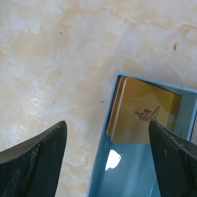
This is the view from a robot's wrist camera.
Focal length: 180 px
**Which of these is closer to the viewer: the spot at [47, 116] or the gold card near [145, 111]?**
the gold card near [145, 111]

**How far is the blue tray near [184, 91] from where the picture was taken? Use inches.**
roughly 6.1in

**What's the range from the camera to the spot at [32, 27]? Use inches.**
roughly 9.6in

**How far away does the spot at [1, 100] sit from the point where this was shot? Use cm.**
roughly 24.5cm

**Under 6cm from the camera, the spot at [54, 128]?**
no

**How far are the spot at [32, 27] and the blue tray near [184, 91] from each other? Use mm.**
roughly 207mm

